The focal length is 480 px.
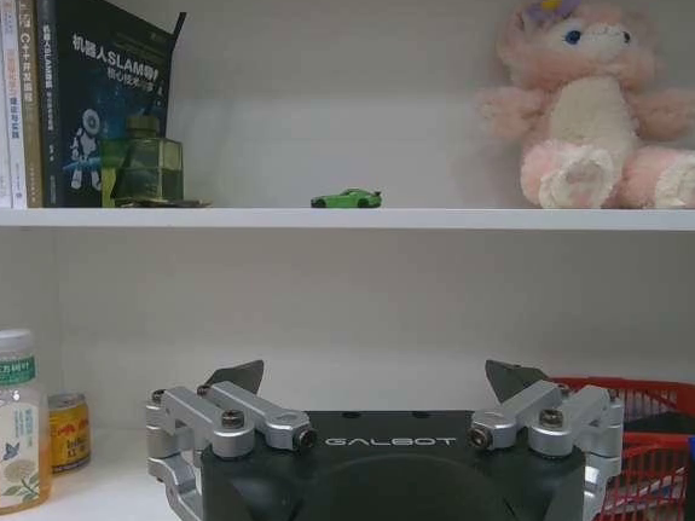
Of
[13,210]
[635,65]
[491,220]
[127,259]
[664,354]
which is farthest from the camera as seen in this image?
[127,259]

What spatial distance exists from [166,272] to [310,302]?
0.228 m

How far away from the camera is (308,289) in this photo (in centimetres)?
70.6

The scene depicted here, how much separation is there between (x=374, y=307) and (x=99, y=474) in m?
0.430

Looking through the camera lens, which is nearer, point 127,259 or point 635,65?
point 635,65

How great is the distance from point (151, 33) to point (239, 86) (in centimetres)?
13.5

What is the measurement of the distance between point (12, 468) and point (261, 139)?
0.508 metres

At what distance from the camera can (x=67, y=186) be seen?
1.799 feet

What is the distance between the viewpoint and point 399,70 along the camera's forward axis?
2.167 feet

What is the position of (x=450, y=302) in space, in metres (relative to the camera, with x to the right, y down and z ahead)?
(0.147, 0.061, 0.682)

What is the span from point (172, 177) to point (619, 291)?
617 millimetres

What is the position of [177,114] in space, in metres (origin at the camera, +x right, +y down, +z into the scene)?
(-0.253, -0.217, 0.707)

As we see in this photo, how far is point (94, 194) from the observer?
1.934 ft

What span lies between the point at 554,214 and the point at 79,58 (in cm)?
55.2

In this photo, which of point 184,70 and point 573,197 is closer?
point 573,197

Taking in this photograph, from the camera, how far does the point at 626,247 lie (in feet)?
2.121

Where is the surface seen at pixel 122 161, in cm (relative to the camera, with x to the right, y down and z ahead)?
(-28.1, -12.4, 59.6)

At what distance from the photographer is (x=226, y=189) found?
706 millimetres

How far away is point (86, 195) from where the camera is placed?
57.7cm

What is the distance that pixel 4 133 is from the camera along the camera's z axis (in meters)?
0.542

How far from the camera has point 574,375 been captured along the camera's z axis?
669 millimetres

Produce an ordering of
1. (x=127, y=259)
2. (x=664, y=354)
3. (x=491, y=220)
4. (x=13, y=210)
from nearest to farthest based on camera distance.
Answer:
1. (x=491, y=220)
2. (x=13, y=210)
3. (x=664, y=354)
4. (x=127, y=259)

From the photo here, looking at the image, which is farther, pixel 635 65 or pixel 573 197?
pixel 635 65
